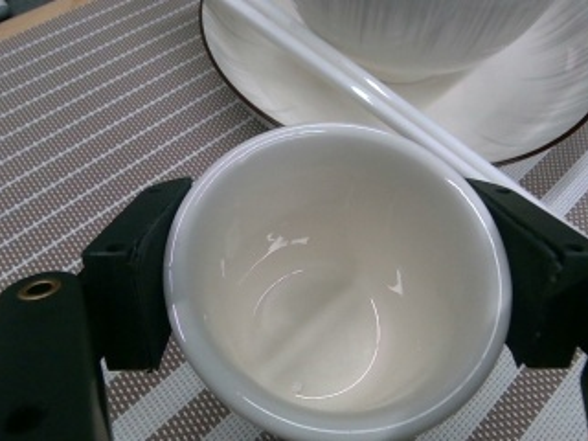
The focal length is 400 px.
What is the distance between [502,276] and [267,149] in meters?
0.058

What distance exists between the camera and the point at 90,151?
17.8 centimetres

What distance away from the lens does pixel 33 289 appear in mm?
73

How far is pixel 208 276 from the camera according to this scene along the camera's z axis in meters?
0.093

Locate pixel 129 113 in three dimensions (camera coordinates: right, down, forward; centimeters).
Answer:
(-7.7, -5.1, 18.9)

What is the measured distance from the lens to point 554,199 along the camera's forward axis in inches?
6.65

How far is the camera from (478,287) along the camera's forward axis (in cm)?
8.5

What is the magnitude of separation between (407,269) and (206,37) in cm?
13.1

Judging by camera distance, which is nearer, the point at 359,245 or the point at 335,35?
the point at 359,245

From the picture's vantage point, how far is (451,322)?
0.089 metres

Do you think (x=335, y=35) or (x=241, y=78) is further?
(x=241, y=78)

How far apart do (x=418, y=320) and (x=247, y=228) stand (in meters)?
0.048

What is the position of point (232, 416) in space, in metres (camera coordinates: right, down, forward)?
(-0.020, 0.063, 0.128)

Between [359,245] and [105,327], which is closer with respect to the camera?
[105,327]

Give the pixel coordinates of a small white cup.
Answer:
(337, 280)

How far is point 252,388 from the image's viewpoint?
0.070 metres

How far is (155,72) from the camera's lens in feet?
0.661

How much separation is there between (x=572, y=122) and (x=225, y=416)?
0.537ft
